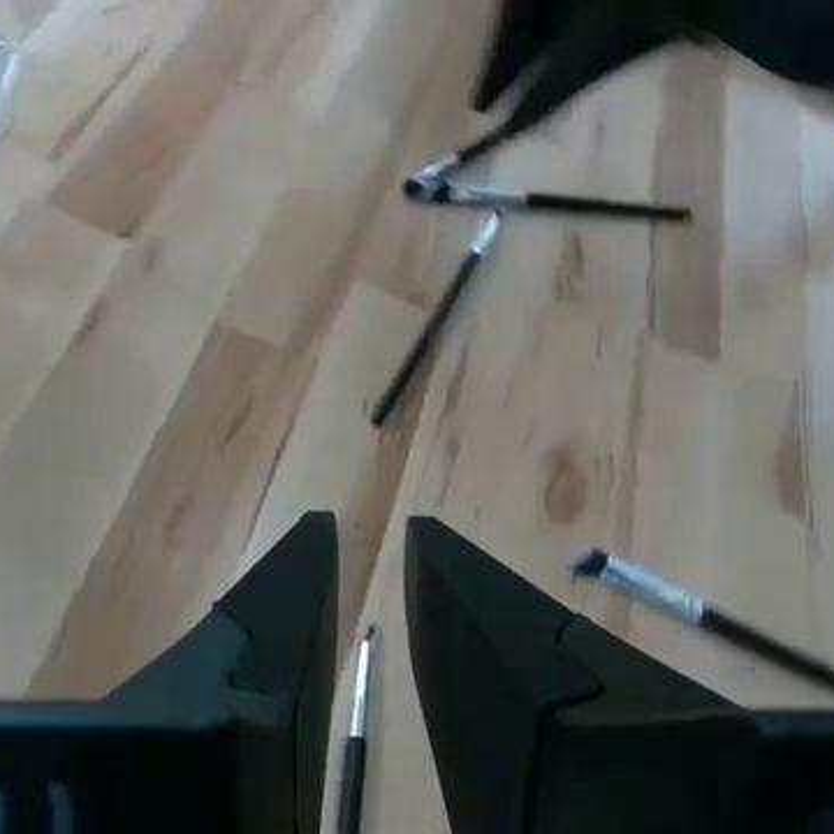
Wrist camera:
The TCP must translate sideways to align with the thin dark-handled makeup brush located at (601, 566), by 9.6 centimetres right.
Counting only the direction the gripper points, the thin dark-handled makeup brush located at (601, 566) is ahead of the jaw tips by 14.9 centimetres.
